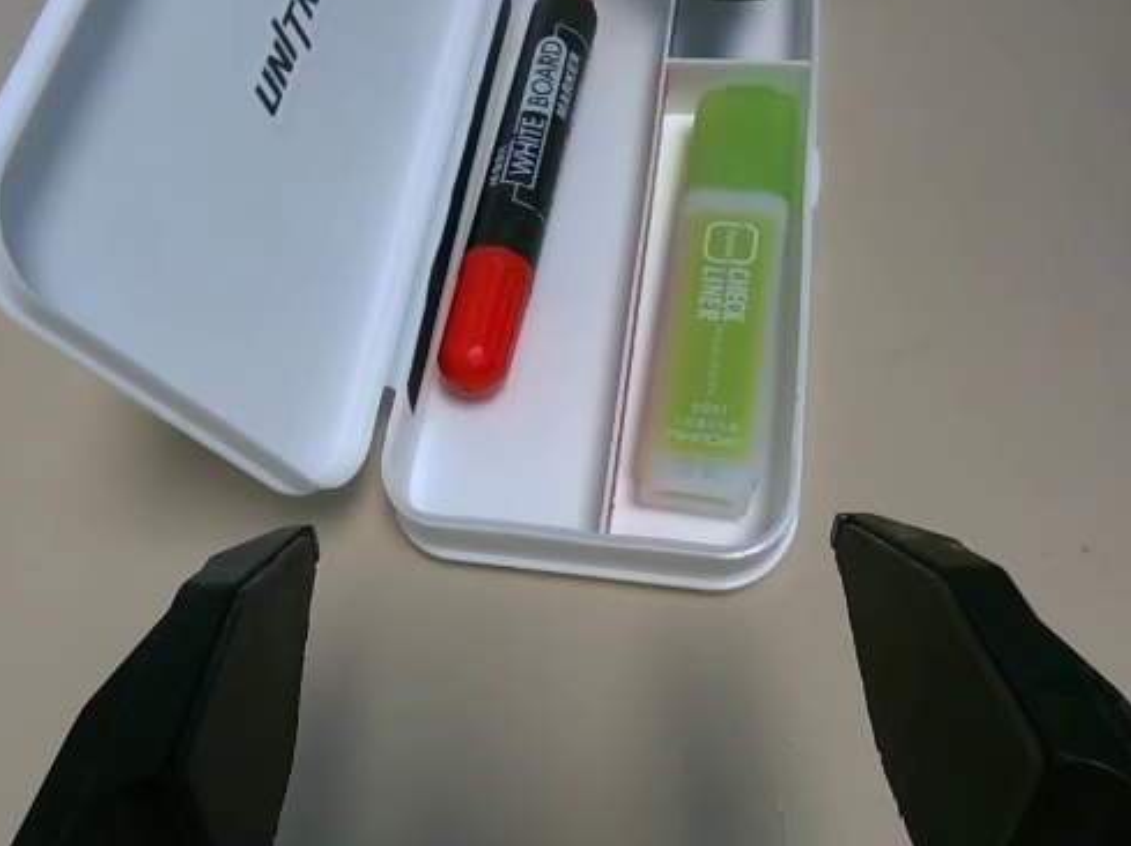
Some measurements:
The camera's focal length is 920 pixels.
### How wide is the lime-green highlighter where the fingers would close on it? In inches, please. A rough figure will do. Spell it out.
One inch

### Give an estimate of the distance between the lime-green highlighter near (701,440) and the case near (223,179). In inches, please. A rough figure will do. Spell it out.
Four inches

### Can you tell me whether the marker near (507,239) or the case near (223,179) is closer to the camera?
The case

